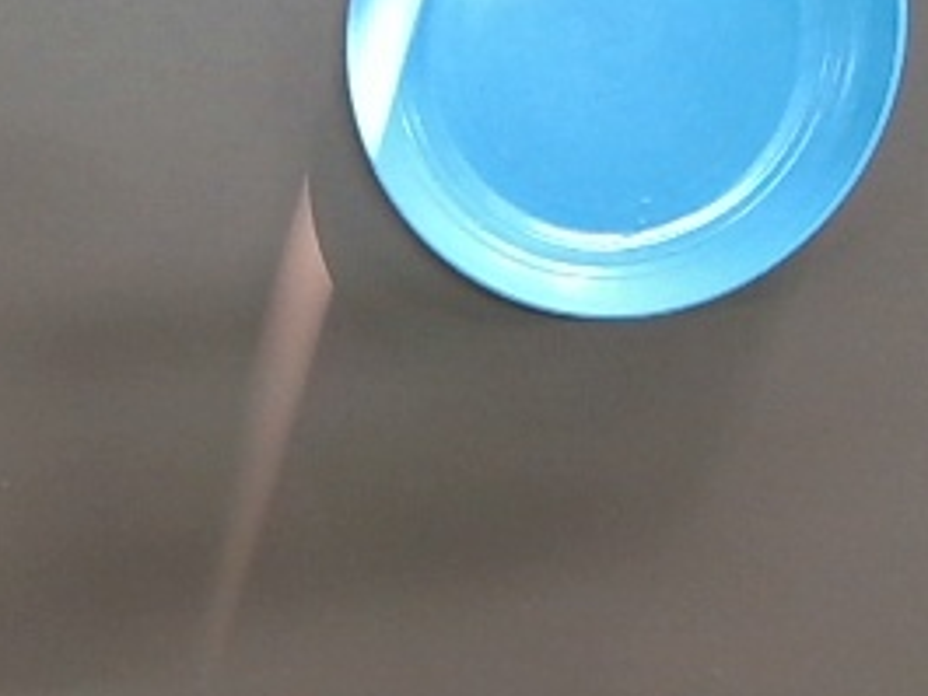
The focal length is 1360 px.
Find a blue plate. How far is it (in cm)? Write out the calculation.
Pixel: (635, 1)
Endpoints: (348, 29), (905, 29)
Size in pixels = 905 - 348 = 557 px
Real size ≈ 19.6 cm
Distance = focal length · real size / size in pixels = 1360 · 19.6 / 557 = 47.9 cm
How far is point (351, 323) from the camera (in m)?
0.542
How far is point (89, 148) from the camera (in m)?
0.523
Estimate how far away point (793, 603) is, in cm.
57.6
